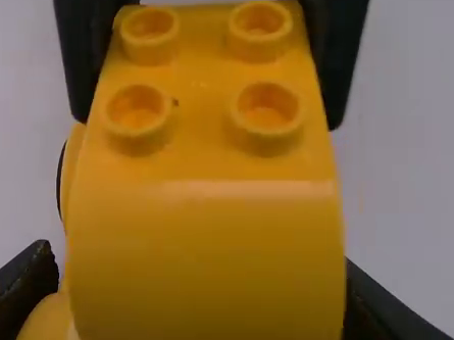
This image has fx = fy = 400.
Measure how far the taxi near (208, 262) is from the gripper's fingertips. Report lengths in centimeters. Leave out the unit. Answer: 5.1
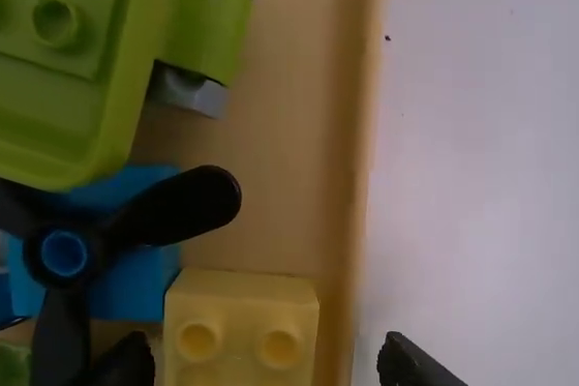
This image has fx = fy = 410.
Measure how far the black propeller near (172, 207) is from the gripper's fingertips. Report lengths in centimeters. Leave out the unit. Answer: 4.3
